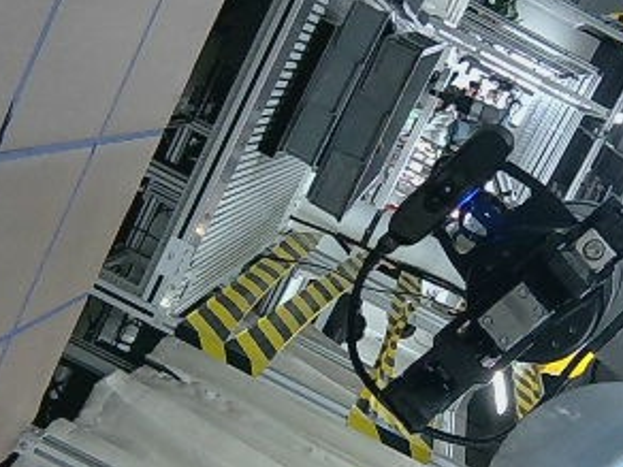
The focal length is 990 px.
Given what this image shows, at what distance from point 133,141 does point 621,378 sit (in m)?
0.766

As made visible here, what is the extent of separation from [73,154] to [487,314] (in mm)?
684

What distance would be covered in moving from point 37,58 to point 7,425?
2.070 ft

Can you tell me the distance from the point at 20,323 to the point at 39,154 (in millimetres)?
273

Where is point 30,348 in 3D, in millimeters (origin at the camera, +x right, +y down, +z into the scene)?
(-338, 140, 1238)

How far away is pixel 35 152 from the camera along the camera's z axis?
94.3cm

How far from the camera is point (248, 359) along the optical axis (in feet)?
7.333

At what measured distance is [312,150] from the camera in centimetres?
213.9

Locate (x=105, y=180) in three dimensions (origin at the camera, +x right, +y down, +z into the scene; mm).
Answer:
(-239, -62, 1195)

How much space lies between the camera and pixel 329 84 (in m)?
2.103

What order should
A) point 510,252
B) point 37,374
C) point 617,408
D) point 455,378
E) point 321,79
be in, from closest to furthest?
point 617,408 → point 455,378 → point 510,252 → point 37,374 → point 321,79

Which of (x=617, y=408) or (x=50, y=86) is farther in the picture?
(x=50, y=86)

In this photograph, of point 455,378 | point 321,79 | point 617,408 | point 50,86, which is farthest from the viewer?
point 321,79

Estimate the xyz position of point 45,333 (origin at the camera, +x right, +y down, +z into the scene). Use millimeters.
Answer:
(-330, 126, 1277)

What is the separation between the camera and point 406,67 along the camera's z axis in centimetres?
222.8

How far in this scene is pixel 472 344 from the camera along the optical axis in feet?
1.495

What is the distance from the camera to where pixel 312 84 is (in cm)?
209.1

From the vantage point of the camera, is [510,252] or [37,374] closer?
[510,252]

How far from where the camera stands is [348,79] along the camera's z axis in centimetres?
211.1

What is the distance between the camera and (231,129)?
1992mm

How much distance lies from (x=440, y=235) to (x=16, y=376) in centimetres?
85.3

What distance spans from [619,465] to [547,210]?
35.6 cm

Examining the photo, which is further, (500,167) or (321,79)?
(321,79)
